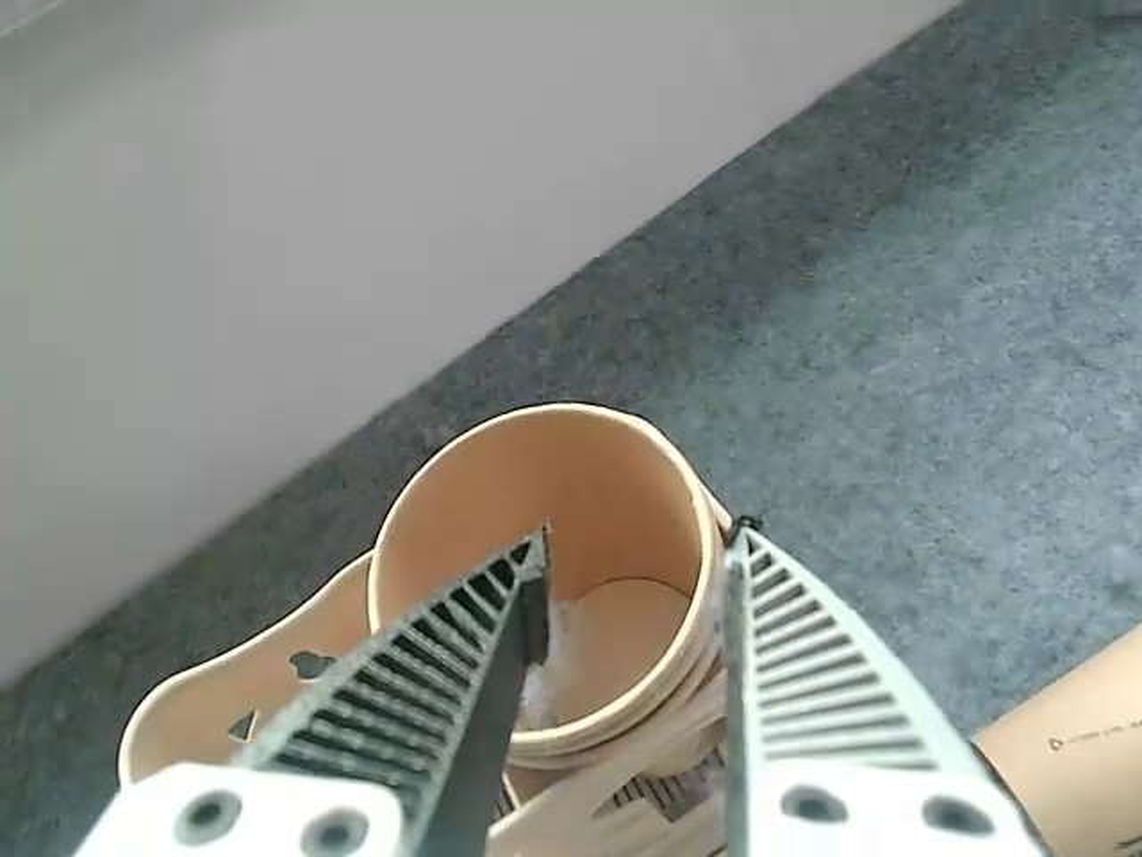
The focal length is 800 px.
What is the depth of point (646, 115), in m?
0.437
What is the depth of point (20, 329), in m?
0.319
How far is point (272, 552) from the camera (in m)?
0.411
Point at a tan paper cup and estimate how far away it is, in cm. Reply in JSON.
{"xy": [593, 472], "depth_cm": 19.6}
